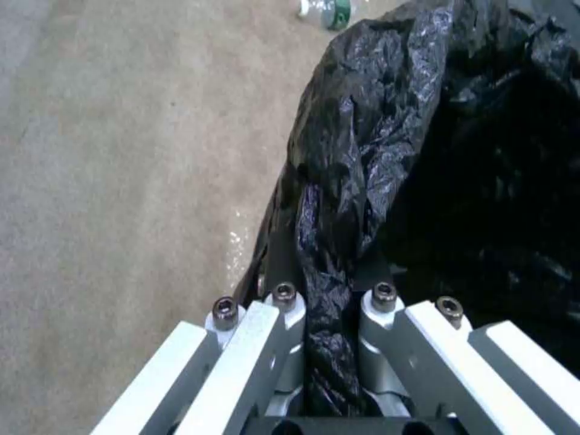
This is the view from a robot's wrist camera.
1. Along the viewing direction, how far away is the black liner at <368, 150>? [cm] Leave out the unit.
11.2
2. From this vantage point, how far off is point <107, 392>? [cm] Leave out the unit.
35.2
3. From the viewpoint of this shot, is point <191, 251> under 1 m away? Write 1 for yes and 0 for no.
1
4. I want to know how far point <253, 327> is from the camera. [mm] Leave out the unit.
80
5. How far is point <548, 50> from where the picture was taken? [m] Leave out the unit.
0.142
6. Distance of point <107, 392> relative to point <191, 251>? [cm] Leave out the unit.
17.2
